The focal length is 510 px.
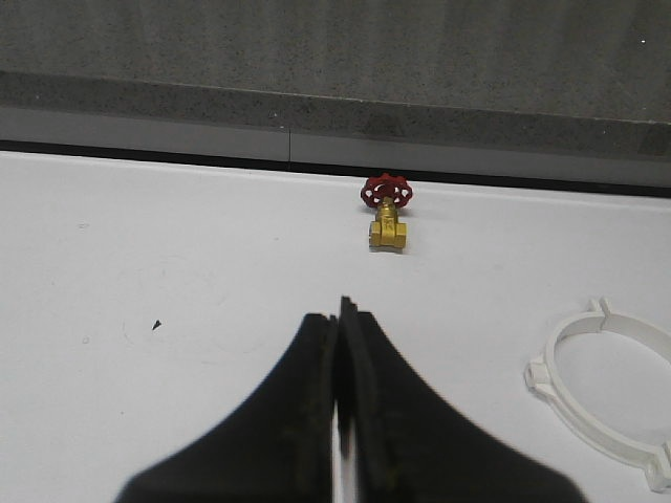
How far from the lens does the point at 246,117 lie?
54.5 cm

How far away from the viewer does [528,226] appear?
0.535 meters

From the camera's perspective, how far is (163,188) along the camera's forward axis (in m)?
0.547

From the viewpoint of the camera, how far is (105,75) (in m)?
0.525

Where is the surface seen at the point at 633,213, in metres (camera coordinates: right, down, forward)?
(0.322, -0.016, 0.562)

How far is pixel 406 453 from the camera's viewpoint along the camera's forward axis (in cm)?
6.5

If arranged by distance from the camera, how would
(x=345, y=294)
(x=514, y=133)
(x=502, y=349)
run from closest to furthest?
(x=502, y=349)
(x=345, y=294)
(x=514, y=133)

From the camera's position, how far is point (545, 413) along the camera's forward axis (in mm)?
371

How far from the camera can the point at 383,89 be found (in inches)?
21.46

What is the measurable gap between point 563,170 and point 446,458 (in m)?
0.570

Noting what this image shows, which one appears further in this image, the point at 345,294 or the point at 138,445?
the point at 345,294

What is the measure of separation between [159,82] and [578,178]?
18.24 inches

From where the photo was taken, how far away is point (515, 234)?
52.4 cm

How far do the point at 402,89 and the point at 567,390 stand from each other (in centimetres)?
33.3

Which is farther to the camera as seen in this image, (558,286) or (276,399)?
(558,286)

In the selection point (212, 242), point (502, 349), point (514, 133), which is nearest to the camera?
point (502, 349)

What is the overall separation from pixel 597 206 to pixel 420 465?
577mm

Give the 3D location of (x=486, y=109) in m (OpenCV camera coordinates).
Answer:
(0.152, -0.120, 0.522)

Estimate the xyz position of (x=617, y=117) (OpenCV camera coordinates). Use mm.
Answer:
(279, -110, 517)

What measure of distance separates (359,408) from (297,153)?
511mm

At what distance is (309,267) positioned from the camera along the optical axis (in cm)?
47.0

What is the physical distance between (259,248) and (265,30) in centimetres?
24.8

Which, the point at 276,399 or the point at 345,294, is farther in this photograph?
the point at 345,294
